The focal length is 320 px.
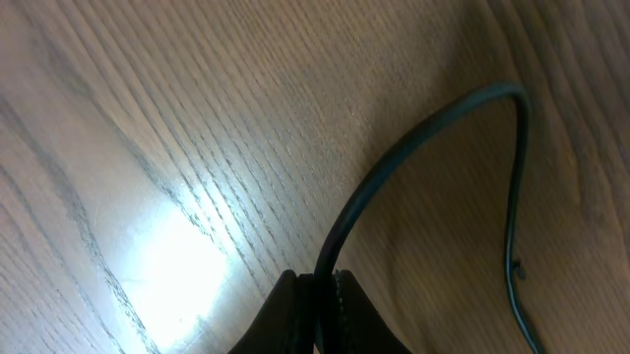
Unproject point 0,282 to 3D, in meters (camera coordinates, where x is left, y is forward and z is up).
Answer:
(0.181, 0.182, -0.060)

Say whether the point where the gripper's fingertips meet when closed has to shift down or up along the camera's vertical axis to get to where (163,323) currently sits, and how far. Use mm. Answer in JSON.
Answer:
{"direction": "down", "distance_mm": 51}

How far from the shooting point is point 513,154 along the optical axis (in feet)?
0.57

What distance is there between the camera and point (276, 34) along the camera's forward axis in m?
0.17

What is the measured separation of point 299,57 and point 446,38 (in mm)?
78

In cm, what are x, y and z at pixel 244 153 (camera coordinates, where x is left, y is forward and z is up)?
(3.9, 17.3, 1.3)

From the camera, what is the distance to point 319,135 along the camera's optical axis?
172 millimetres

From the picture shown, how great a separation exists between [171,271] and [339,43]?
156 millimetres

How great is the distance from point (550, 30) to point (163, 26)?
203 millimetres

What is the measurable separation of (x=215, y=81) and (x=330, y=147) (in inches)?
2.77

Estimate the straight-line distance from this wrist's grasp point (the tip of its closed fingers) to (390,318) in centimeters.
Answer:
10.9

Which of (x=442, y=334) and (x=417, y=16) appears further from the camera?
(x=442, y=334)

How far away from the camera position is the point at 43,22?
0.17 m

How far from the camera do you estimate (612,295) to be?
18.3 cm

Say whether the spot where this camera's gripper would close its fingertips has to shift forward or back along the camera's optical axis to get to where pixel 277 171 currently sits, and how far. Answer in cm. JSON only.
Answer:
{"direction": "forward", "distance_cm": 7.9}

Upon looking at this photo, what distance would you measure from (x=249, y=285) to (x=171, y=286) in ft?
0.15

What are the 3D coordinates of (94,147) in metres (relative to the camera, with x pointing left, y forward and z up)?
(0.122, 0.173, 0.016)

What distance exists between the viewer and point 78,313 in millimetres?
184

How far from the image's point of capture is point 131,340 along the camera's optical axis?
186 mm

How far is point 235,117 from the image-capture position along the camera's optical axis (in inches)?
6.72

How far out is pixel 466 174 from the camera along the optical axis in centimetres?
17.4

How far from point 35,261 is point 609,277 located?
0.33m

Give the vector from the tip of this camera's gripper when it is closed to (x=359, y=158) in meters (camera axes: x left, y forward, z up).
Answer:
(-0.024, 0.078, 0.044)
